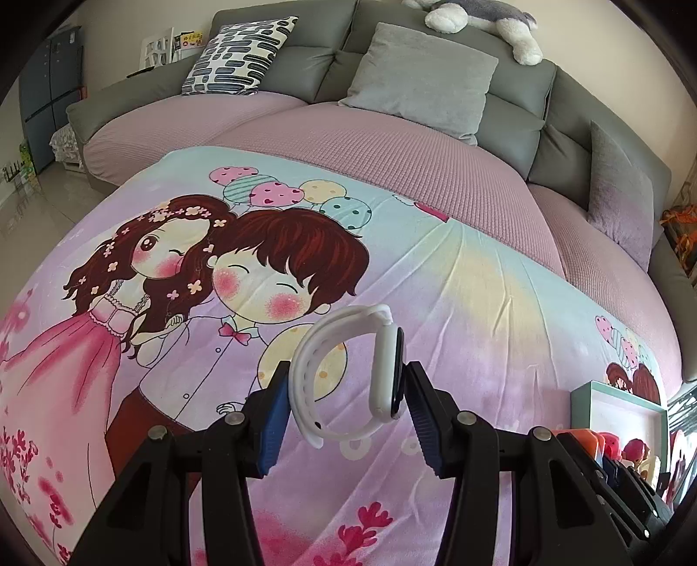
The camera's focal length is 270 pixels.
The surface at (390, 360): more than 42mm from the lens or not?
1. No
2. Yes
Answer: 2
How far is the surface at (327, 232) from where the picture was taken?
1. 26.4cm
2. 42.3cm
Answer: 1
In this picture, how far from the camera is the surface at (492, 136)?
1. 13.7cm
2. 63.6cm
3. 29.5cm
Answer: 2
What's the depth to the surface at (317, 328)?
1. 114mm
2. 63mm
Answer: 1
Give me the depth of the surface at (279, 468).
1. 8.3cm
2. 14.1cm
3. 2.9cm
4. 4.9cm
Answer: 2
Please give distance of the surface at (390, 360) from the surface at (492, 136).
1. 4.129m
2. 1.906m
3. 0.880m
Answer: 3
